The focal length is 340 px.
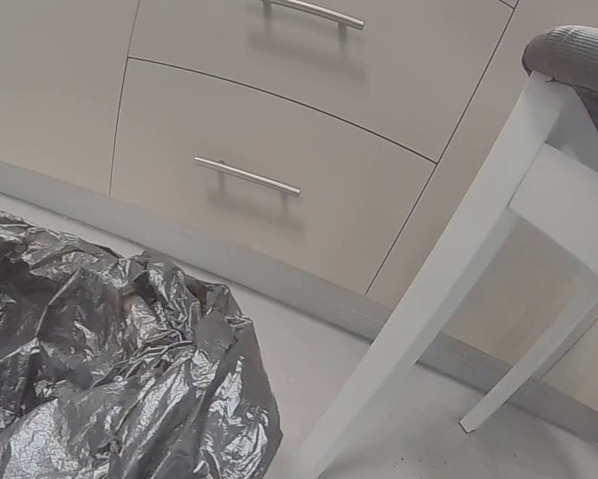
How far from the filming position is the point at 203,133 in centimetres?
48.2

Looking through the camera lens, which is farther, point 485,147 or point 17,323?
point 485,147

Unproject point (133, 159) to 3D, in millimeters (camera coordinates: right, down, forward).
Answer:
(-253, -134, 510)

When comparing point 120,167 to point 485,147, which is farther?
point 120,167

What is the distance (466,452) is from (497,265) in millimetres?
302

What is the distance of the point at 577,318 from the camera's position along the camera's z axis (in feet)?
1.298

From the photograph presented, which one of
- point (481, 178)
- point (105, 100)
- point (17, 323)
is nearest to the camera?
point (17, 323)

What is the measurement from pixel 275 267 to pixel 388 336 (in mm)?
387

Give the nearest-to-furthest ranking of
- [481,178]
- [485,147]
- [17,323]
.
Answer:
[17,323]
[481,178]
[485,147]

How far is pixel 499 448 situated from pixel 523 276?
31.0 cm

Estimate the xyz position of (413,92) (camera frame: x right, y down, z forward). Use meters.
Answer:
(0.140, -0.187, 0.421)

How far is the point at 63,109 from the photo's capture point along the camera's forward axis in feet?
1.620

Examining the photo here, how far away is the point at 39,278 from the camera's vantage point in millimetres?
149

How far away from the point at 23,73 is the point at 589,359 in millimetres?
1099

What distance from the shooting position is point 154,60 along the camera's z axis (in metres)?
0.452

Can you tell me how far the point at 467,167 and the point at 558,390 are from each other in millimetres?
462

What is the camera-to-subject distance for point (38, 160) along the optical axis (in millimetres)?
534

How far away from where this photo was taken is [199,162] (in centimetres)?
47.7

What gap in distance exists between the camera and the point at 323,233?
509 millimetres

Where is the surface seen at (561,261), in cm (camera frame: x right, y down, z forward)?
(39.7, 1.0, 45.3)

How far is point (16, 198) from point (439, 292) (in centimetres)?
84.7

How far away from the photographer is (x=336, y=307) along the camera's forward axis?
605mm

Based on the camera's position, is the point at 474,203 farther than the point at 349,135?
No
